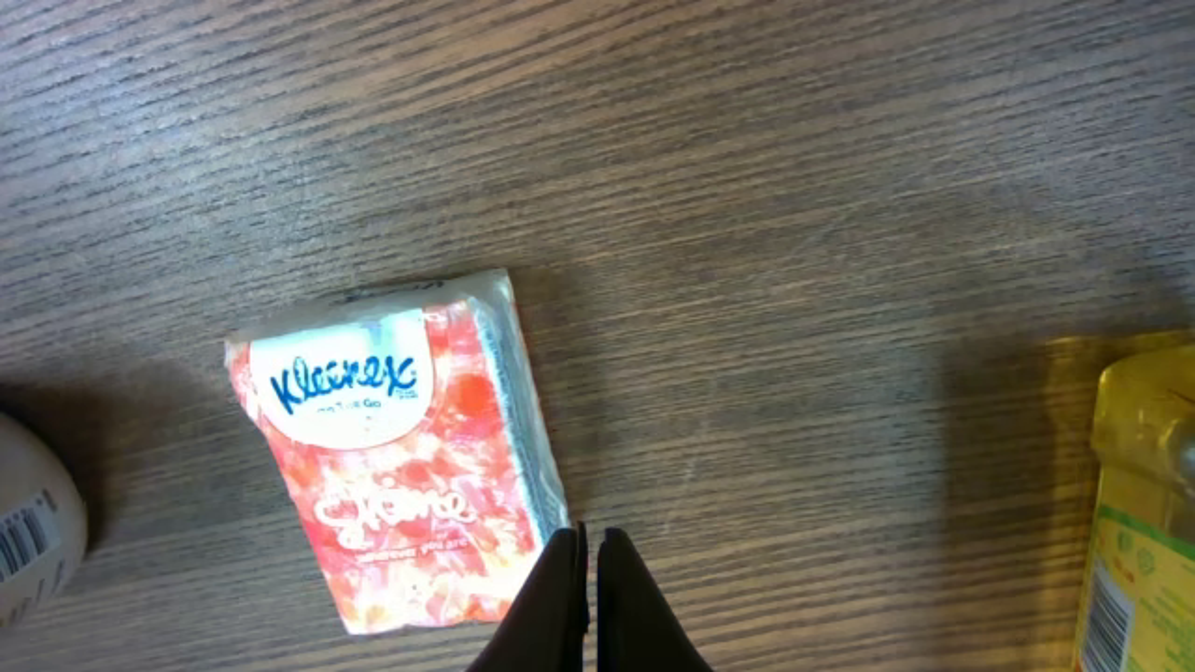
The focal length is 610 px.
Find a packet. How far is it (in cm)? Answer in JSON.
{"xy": [383, 385], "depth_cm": 11.6}
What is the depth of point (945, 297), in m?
0.129
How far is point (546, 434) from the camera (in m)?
0.145
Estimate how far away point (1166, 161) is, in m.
0.117
